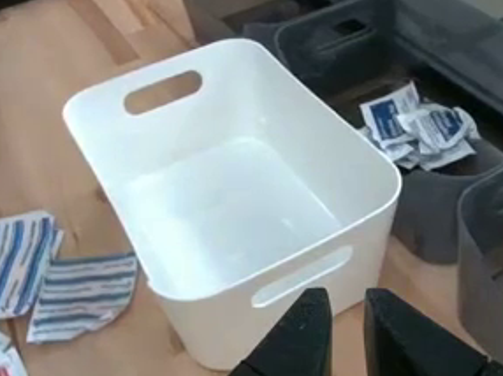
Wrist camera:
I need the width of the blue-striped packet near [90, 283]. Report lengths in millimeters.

58 millimeters.

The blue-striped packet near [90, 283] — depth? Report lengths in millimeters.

357 millimeters.

